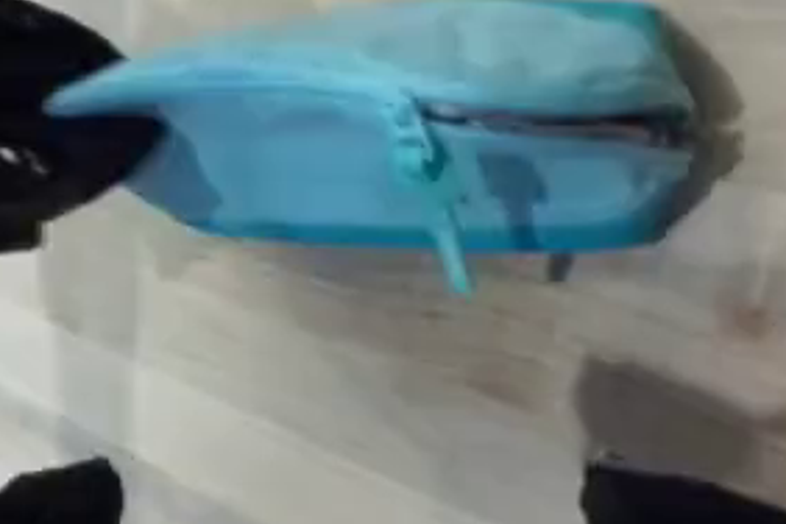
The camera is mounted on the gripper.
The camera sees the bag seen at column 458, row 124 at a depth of 28 centimetres.
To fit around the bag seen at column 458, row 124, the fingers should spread 8 centimetres.
